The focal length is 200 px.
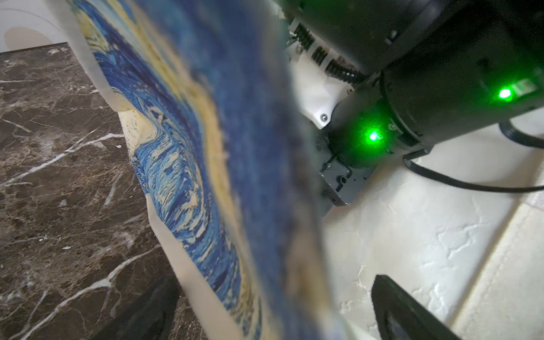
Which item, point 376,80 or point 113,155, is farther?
point 113,155

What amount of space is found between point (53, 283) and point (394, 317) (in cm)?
29.8

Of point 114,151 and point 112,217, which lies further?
point 114,151

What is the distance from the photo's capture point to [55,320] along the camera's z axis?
19.0cm

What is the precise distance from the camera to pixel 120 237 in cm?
22.7

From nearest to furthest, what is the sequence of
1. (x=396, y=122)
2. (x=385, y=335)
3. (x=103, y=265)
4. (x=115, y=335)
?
(x=115, y=335) → (x=385, y=335) → (x=396, y=122) → (x=103, y=265)

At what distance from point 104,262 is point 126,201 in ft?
0.21

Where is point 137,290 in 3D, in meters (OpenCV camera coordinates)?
(-0.138, 0.116, 0.208)

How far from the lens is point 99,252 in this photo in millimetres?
218

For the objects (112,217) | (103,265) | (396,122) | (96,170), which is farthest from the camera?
(96,170)

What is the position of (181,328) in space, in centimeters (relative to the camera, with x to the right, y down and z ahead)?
(-8.9, 14.6, 19.8)

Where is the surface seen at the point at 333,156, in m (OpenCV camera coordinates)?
(0.050, -0.010, 0.162)

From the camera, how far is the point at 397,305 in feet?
0.25

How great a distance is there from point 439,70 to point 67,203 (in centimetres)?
35.2

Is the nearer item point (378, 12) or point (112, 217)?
point (378, 12)

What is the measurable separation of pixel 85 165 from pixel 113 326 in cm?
27.0

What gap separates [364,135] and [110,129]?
1.059 ft

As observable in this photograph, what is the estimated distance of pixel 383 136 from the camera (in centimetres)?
12.1

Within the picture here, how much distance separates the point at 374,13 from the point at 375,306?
11.6 cm

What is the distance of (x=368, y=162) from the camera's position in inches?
5.78

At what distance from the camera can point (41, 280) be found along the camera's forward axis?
7.96 inches

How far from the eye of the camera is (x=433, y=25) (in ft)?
0.24

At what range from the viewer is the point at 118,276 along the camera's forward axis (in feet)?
0.69
